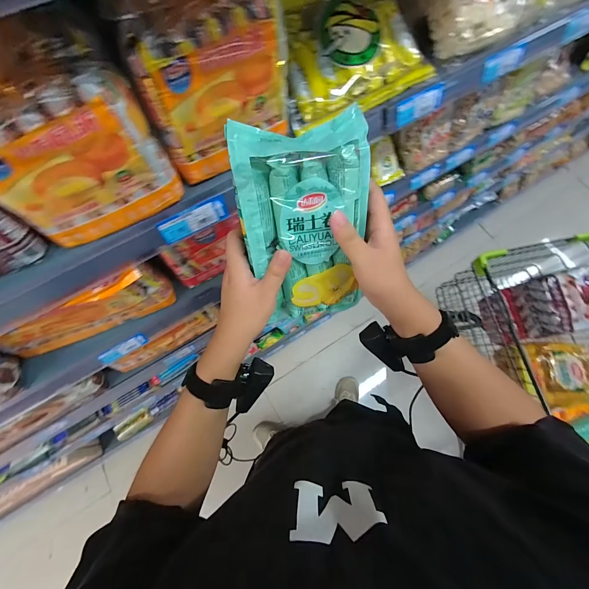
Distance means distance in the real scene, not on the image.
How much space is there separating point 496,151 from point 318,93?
942mm

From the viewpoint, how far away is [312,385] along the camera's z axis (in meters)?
1.544

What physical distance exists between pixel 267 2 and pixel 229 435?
34.76 inches

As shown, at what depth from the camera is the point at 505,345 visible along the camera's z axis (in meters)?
0.998

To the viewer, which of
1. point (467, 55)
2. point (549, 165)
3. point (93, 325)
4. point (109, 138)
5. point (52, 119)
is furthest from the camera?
point (549, 165)

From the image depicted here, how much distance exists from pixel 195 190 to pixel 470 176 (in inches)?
41.75

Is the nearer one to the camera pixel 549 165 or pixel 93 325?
pixel 93 325

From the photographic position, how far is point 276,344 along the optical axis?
1.412m

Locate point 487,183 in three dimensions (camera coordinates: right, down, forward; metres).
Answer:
(0.923, -0.532, 1.389)

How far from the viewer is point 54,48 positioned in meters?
0.269

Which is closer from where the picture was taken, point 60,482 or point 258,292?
point 258,292

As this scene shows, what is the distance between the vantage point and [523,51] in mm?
556

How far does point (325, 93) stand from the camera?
43.7 cm

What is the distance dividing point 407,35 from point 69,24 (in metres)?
0.465

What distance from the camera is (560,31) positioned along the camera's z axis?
57.0cm

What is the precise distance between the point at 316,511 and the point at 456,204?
148.1 centimetres

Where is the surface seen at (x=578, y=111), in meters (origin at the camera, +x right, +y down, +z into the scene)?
(1.200, -0.773, 1.225)

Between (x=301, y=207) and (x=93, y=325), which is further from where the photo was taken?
(x=93, y=325)

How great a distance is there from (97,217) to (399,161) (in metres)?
0.703

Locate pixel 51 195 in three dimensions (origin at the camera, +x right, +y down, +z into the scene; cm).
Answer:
(-25.5, -10.3, 30.4)

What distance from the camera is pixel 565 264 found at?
0.904 m

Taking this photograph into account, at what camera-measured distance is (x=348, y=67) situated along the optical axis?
440 millimetres

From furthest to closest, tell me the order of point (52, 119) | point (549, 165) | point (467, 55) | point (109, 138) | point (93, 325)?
point (549, 165), point (93, 325), point (467, 55), point (109, 138), point (52, 119)
